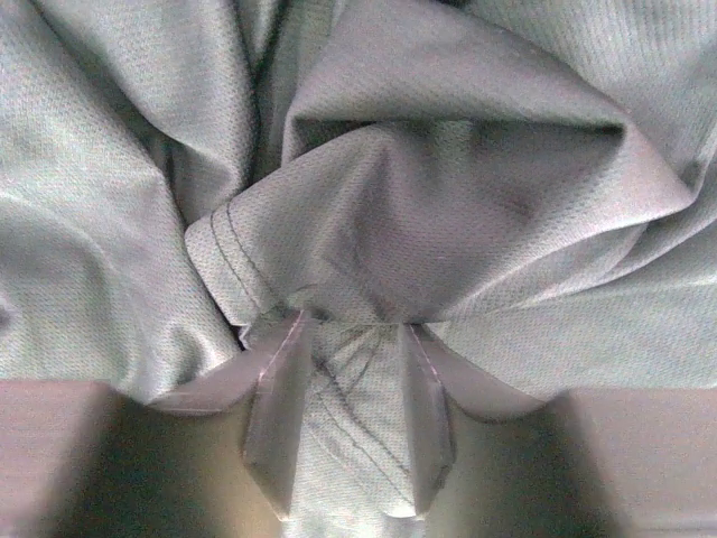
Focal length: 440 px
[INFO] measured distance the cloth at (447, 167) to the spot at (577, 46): 4.8cm
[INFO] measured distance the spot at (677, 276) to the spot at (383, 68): 10.5cm
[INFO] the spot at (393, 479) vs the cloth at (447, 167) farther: the spot at (393, 479)
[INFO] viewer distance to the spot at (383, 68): 10.1cm
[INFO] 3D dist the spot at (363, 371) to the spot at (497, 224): 6.8cm
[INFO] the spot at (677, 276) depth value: 12.9cm
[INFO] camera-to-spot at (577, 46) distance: 11.5cm
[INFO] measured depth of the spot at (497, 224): 10.9cm
